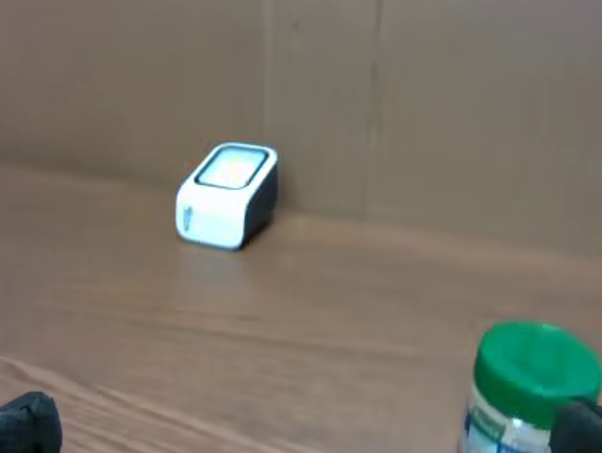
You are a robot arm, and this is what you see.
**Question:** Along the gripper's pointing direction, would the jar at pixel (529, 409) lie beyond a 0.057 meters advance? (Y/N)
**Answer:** Y

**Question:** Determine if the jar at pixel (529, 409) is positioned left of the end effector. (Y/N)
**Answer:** N

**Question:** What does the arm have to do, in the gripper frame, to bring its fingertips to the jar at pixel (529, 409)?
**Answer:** 0.106 meters right; 0.111 meters down; 0.120 meters forward

